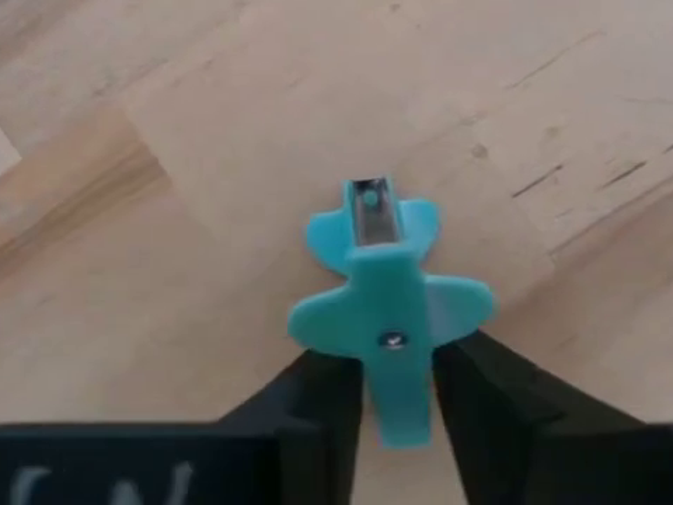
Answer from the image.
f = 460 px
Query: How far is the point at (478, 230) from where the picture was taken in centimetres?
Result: 10.7 centimetres.
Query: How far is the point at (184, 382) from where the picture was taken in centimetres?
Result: 11.2 centimetres.
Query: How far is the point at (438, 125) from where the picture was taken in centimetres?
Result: 10.5 centimetres.
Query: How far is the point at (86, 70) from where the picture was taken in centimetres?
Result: 10.6 centimetres.
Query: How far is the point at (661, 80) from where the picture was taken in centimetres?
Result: 10.3 centimetres.
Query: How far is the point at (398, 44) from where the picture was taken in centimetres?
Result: 10.4 centimetres.
